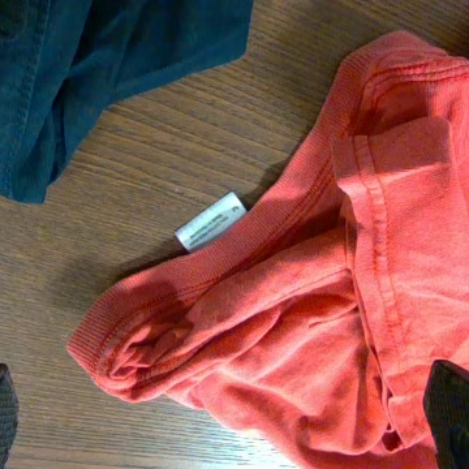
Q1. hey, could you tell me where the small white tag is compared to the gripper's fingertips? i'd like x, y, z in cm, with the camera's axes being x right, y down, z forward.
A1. (-0.2, -4.2, 10.2)

